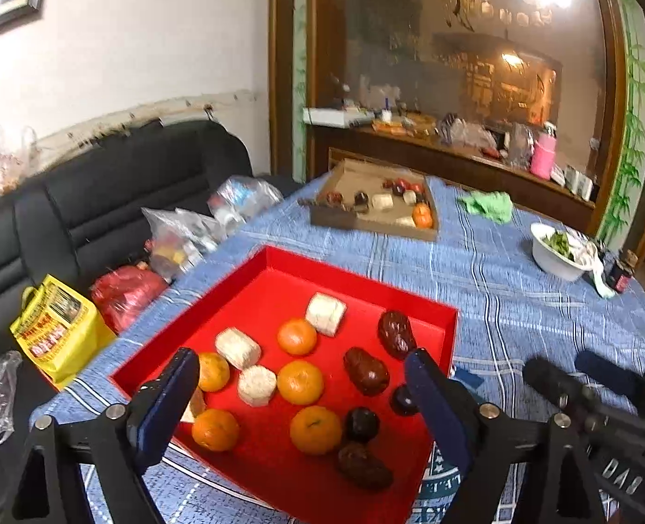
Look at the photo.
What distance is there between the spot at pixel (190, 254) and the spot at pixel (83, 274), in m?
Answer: 0.401 m.
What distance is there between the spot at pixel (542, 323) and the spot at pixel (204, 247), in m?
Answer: 0.811 m.
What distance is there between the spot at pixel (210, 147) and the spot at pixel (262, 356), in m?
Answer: 1.109 m.
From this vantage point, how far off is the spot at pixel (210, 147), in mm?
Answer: 1093 mm.
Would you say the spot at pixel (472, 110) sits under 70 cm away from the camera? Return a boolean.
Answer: False
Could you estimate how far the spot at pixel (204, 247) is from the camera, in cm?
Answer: 78.1 cm.
